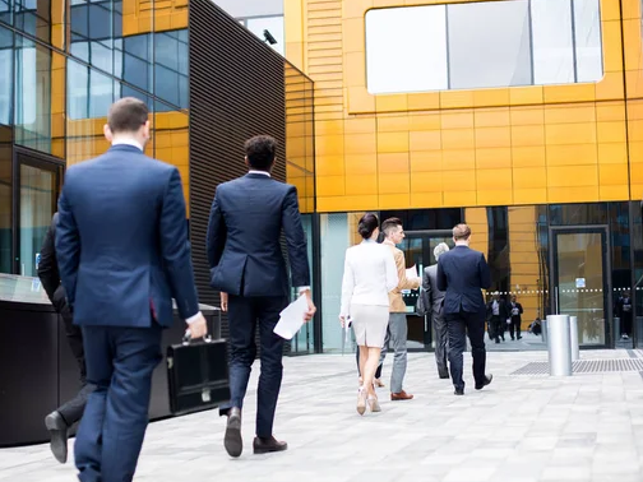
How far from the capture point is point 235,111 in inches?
781

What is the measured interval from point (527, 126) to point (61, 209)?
64.8 feet

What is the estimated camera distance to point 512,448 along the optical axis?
6.66 meters

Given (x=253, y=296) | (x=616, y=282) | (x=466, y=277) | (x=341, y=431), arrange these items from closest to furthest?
(x=253, y=296), (x=341, y=431), (x=466, y=277), (x=616, y=282)

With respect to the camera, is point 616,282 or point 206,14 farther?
point 616,282

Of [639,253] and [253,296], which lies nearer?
[253,296]

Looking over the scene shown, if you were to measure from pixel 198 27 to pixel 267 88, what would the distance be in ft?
13.2

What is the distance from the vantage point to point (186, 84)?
17.6 m

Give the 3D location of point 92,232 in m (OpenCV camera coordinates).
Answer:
(-0.94, -0.03, 4.32)

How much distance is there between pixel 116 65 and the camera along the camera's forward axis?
15.7 m

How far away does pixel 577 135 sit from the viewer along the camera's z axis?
75.7ft

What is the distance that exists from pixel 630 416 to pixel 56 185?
8.15 meters

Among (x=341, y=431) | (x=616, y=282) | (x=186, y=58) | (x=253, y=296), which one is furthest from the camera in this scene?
(x=616, y=282)

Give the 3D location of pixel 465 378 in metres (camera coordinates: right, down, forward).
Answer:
(1.86, 1.78, 13.68)

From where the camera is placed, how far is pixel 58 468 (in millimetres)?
6145

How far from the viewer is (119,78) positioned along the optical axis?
51.4 feet

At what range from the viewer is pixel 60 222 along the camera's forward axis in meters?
4.37

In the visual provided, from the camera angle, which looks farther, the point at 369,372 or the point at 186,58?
the point at 186,58

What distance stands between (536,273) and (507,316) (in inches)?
44.5

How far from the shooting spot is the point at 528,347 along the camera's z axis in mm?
22752

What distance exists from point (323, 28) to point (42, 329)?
17614 millimetres

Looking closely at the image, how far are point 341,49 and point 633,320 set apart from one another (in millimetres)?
8764

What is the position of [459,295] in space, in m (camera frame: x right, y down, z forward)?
(1.43, 0.56, 10.93)
